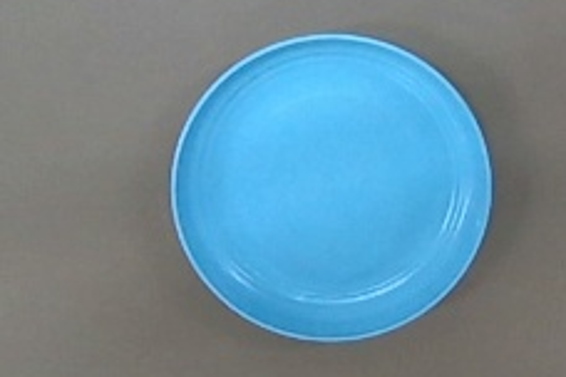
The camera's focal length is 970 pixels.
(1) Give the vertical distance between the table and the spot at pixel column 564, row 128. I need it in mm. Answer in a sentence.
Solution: It's 0 mm up.
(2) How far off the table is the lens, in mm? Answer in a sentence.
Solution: The camera is at 596 mm.
